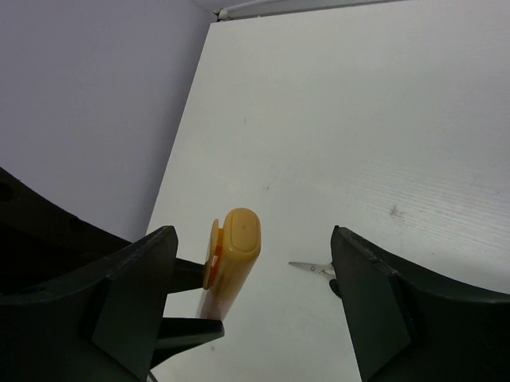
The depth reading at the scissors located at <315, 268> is 41.1 centimeters.
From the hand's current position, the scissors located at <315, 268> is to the right.
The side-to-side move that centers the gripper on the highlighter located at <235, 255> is 0.6 centimeters left.
